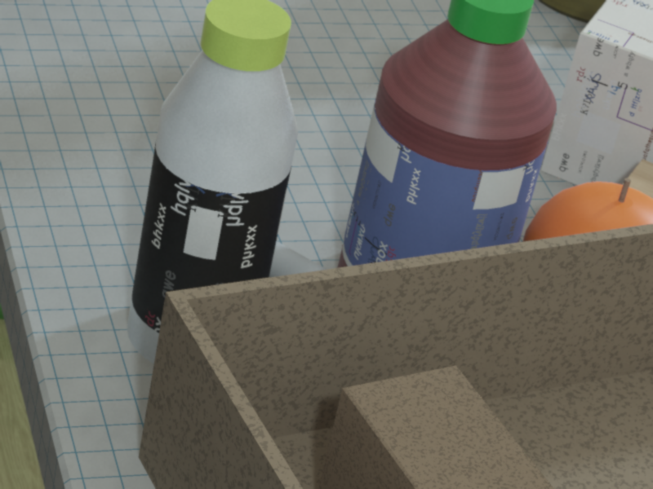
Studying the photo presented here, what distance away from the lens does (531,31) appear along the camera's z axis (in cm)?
105.1

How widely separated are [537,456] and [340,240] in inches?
5.68

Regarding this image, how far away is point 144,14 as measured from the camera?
39.25 inches

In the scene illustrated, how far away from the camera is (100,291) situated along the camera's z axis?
32.23 inches

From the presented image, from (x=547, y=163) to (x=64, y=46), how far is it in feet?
0.745

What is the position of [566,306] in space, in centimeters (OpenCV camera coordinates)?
(9.1, 2.3, 78.9)

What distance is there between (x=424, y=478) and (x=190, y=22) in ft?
1.260

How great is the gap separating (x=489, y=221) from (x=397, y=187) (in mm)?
37

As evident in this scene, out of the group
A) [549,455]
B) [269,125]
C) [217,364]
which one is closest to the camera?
[217,364]

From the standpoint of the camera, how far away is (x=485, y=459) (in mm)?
687

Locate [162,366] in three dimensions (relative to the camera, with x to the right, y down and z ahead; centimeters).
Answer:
(-5.6, 4.2, 71.4)

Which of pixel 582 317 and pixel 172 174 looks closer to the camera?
pixel 172 174

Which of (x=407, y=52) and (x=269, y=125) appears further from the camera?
(x=407, y=52)

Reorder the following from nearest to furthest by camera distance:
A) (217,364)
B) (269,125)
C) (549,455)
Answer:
(217,364) < (269,125) < (549,455)

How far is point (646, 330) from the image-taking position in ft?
2.686

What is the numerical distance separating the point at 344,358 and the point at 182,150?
0.312 ft

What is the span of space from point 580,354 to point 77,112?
0.835 feet

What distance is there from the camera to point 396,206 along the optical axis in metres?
0.800

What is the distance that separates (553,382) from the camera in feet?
2.669

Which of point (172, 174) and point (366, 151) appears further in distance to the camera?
point (366, 151)

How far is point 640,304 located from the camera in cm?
80.7

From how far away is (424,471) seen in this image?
67.7cm

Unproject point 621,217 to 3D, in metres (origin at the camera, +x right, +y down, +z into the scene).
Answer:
(0.115, -0.011, 0.818)
